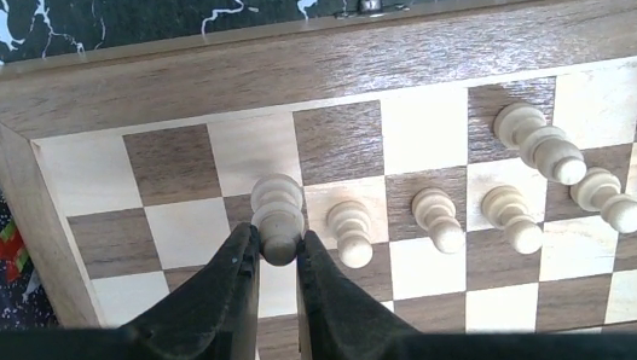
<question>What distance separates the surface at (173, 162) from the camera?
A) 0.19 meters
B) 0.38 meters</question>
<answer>A</answer>
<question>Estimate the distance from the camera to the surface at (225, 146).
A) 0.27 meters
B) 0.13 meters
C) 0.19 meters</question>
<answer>C</answer>
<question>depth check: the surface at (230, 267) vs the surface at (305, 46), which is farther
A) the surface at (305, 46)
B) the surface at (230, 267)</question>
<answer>A</answer>
